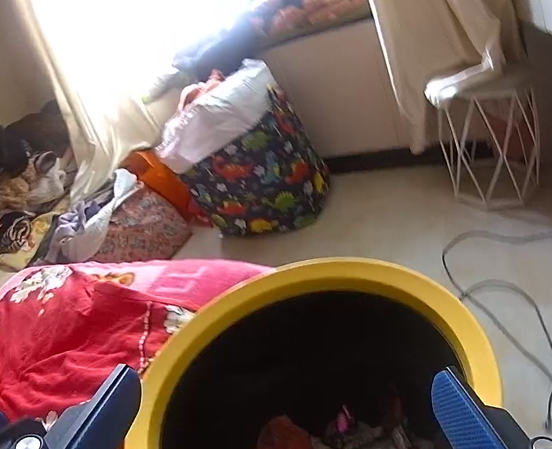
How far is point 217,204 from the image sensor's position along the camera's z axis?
55.59 inches

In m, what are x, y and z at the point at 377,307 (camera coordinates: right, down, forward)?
(0.089, 0.072, 0.302)

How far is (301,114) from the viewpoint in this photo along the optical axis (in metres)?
1.530

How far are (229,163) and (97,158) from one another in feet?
3.027

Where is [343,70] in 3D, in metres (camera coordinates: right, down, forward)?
(0.263, -0.623, 1.344)

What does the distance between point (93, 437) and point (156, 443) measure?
18.2 centimetres

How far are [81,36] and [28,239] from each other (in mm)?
1112

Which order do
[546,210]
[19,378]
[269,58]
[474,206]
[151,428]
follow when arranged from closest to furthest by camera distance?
[151,428], [19,378], [546,210], [474,206], [269,58]

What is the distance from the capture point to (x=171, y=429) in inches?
9.42

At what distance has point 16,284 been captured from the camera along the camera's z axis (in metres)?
0.717

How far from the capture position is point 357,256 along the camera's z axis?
1.162m

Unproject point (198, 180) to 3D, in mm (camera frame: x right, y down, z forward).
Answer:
(-292, -168, 1347)

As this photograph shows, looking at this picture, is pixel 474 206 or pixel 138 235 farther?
pixel 138 235

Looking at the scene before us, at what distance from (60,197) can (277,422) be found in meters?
1.808

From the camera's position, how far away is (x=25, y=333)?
18.81 inches

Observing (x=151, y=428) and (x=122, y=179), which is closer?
(x=151, y=428)

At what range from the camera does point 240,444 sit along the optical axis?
315 millimetres

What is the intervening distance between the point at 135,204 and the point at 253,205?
595 millimetres

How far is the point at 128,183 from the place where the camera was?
1598 mm

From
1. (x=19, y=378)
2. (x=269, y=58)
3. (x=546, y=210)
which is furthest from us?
(x=269, y=58)

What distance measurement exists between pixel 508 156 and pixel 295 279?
110.1cm

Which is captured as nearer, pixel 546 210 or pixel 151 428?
pixel 151 428

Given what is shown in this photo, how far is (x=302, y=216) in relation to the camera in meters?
1.401
